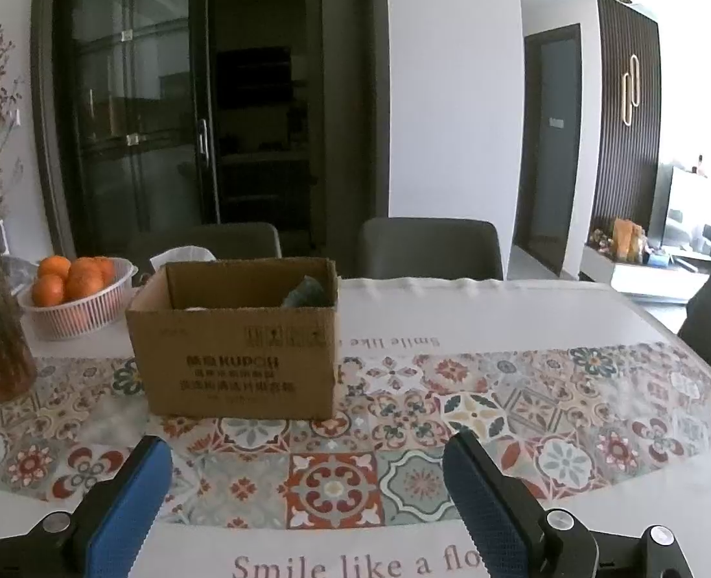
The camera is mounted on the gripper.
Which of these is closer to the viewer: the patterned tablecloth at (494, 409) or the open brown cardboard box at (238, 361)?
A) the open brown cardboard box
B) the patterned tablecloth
A)

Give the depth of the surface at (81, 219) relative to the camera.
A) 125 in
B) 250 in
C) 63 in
C)

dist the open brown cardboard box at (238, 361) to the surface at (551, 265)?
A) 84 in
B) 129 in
B)

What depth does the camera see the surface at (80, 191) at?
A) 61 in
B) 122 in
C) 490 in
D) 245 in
A)

